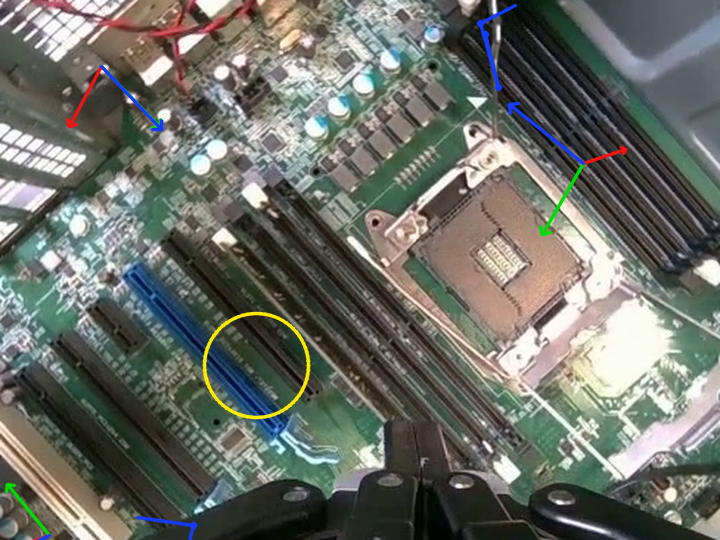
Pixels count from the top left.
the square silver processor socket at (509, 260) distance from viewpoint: 24 centimeters
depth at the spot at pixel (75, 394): 25 centimeters
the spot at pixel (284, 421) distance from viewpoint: 24 centimeters
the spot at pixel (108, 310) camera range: 24 centimeters
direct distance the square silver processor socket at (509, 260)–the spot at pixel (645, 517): 16 centimeters
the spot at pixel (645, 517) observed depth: 10 centimeters
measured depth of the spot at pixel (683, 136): 24 centimeters
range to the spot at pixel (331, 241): 24 centimeters
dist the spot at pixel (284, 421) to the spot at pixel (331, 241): 8 centimeters
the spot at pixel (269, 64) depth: 25 centimeters
